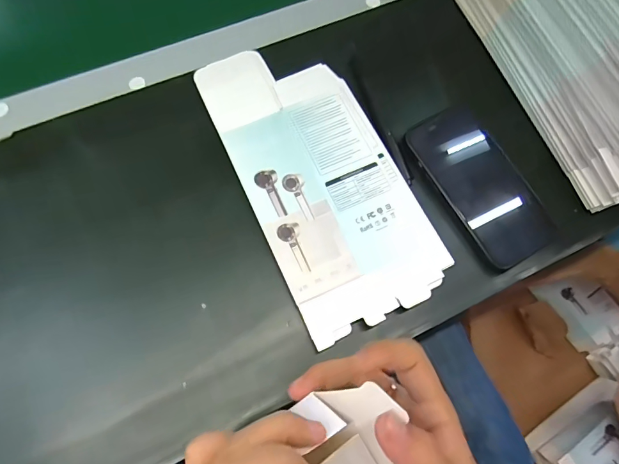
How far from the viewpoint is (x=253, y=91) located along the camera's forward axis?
37.8cm

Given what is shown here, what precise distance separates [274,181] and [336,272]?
9.1 centimetres

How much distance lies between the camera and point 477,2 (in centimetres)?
41.5

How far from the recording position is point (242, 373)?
12.47 inches

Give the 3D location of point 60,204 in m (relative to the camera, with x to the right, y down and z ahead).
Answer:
(-0.210, -0.023, 0.353)

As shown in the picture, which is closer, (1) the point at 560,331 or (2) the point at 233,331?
(2) the point at 233,331

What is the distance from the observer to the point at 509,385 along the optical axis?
41.15 inches

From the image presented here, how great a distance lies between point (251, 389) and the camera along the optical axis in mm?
312

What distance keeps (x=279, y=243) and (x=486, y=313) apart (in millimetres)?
872

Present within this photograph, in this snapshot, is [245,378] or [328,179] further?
[328,179]

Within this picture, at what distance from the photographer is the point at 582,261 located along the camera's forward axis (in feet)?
2.767

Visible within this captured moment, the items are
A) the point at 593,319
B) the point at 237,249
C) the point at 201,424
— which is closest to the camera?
the point at 201,424

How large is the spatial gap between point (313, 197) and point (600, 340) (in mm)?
1010

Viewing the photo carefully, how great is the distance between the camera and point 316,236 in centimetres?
33.6

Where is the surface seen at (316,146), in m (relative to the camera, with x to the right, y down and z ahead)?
(0.006, -0.074, 0.359)

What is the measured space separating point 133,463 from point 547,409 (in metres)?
1.052

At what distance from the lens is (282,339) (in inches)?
12.69

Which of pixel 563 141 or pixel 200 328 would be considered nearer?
pixel 200 328

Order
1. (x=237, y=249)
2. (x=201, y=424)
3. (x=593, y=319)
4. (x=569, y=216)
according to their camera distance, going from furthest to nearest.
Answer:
(x=593, y=319) > (x=569, y=216) > (x=237, y=249) > (x=201, y=424)

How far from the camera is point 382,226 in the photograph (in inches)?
13.35

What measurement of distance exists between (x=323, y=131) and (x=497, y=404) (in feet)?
1.230

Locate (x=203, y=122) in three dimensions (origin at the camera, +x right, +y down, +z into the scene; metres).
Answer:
(-0.094, -0.096, 0.367)

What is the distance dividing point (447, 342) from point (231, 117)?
1.201 feet
